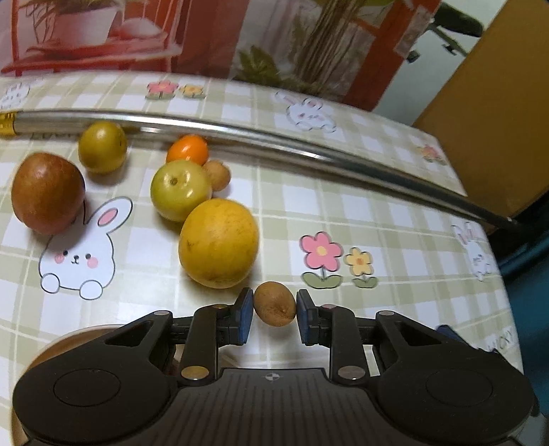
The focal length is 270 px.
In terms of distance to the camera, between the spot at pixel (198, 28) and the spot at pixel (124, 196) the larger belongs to the spot at pixel (198, 28).
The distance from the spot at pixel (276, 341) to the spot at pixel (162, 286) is 0.092 m.
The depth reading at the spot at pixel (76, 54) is 0.352 m.
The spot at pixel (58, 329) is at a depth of 0.129 m.
